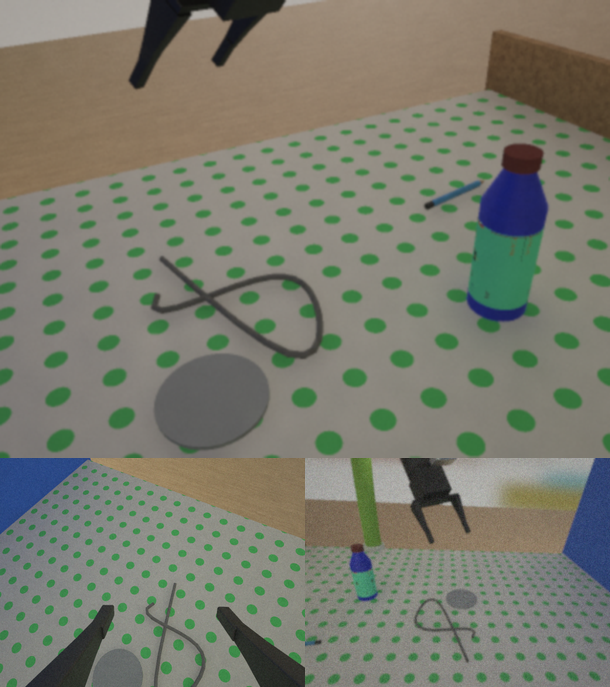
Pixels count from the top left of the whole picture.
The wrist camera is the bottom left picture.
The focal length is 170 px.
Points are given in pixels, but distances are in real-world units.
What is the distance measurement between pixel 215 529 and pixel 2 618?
1.781ft

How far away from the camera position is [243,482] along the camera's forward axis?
134.4 cm

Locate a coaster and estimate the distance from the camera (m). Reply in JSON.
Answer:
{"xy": [118, 670], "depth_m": 0.309}

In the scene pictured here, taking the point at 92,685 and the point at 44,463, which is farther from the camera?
the point at 44,463

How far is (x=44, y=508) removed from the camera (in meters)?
0.51

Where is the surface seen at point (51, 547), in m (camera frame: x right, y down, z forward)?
(-0.268, -0.066, 0.447)

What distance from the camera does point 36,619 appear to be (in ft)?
1.20

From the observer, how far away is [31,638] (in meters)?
0.35

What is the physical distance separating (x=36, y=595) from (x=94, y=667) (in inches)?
8.57

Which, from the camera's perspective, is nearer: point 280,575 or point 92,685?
point 92,685

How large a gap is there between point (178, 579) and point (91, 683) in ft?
0.86

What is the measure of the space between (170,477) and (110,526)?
1.23 meters

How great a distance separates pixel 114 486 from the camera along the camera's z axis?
1.735 ft

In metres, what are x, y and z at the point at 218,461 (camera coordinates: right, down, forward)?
(0.585, -0.981, 1.478)

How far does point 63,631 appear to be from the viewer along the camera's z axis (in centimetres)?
35.1

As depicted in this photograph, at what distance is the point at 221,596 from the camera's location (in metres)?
0.35

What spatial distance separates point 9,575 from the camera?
42.1 cm

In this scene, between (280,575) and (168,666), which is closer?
(168,666)
